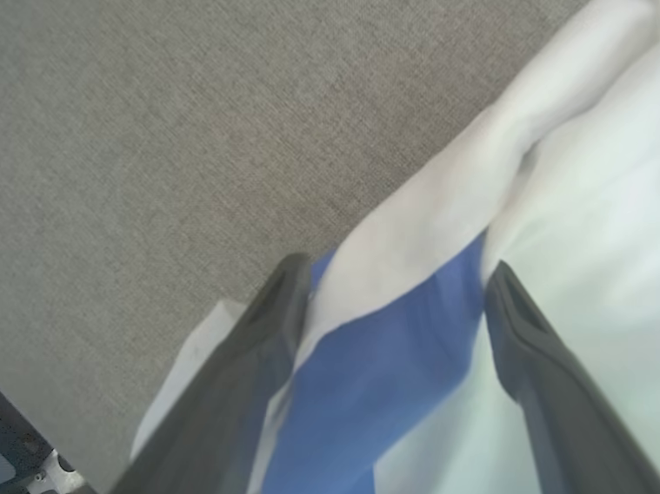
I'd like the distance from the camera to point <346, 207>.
around 14.5 cm

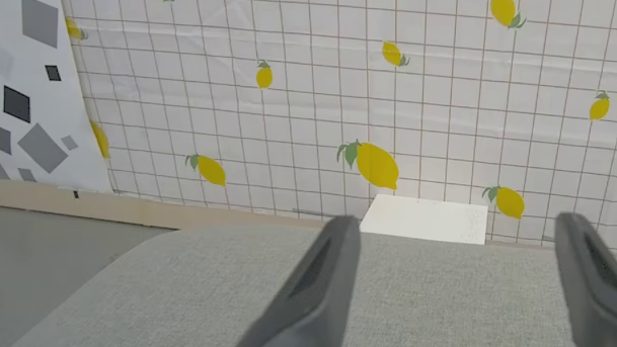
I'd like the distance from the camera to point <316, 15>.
around 84.5 cm

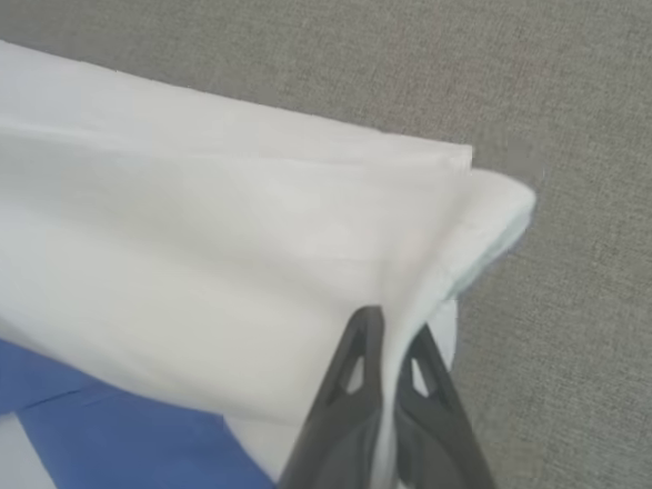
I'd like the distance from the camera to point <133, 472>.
around 18.5 cm

